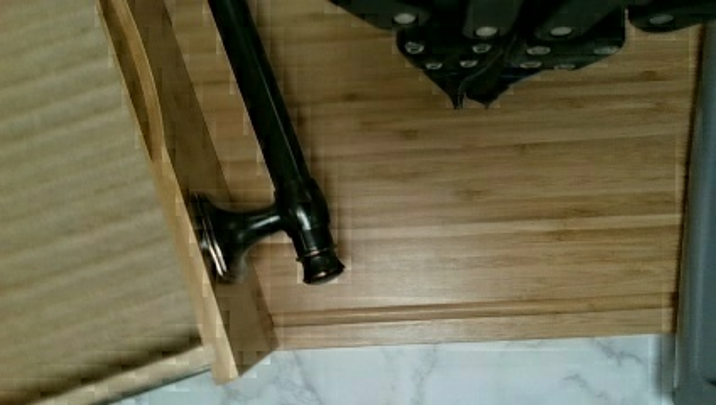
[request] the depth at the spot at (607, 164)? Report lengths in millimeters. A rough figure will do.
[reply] 345 mm.
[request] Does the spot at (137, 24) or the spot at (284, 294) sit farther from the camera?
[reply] The spot at (284, 294).
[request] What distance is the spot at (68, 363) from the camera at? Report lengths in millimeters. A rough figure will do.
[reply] 342 mm.
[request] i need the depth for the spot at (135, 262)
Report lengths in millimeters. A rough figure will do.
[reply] 348 mm.
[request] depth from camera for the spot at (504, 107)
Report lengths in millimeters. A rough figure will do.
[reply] 354 mm.
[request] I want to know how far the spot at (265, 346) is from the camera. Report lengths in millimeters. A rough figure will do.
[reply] 314 mm.
